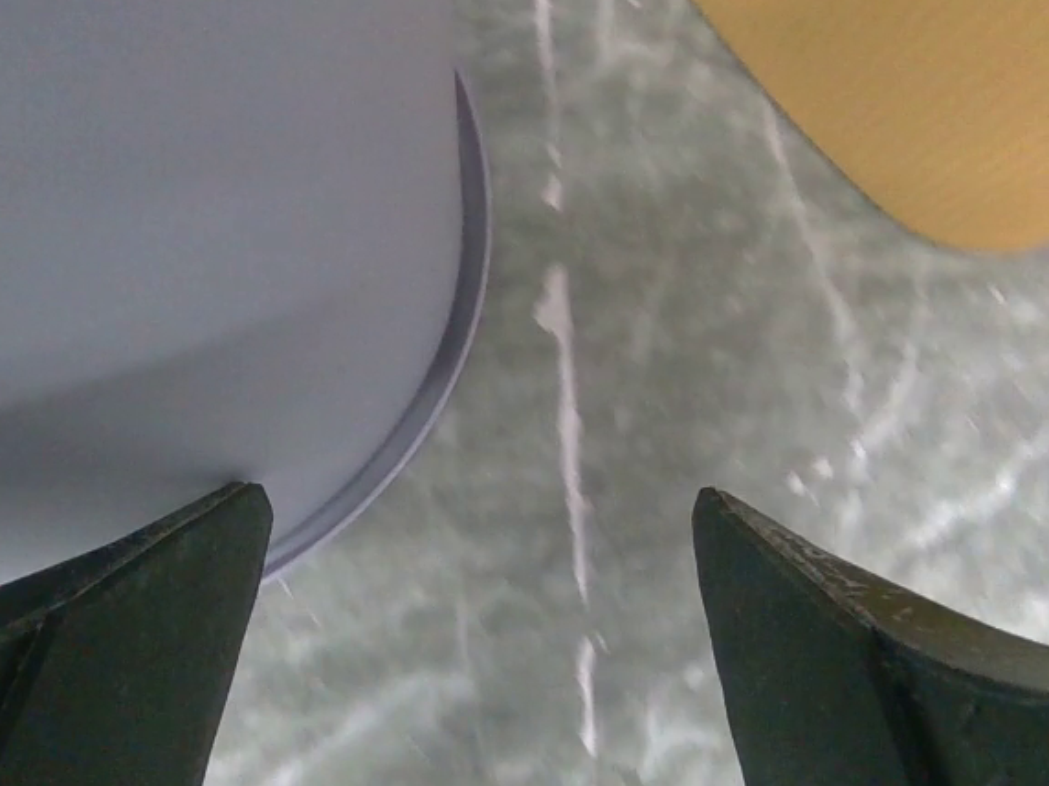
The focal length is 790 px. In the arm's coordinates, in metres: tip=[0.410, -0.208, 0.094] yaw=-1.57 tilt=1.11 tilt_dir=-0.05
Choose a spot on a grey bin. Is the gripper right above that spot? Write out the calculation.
Grey bin: at (120, 339)
Going straight down, the gripper lands at: (458, 535)
Error right in the image ~ -0.053 m
Error up in the image ~ 0.018 m
Image right, in the arm's axes = (cos(yaw), sin(yaw)) = (cos(-1.57), sin(-1.57)) = (0.001, -1.000)
Image up, in the arm's axes = (-sin(yaw), cos(yaw)) = (1.000, 0.001)
Move = error right * image right + error up * image up = -0.053 * (0.001, -1.000) + 0.018 * (1.000, 0.001) = (0.018, 0.053) m
New position = tip + move = (0.410, -0.208) + (0.018, 0.053) = (0.428, -0.155) m
Distance to move = sqrt(0.018**2 + 0.053**2) = 0.056 m
Lined up (within 0.02 m)? 0.056 >= 0.02, so no
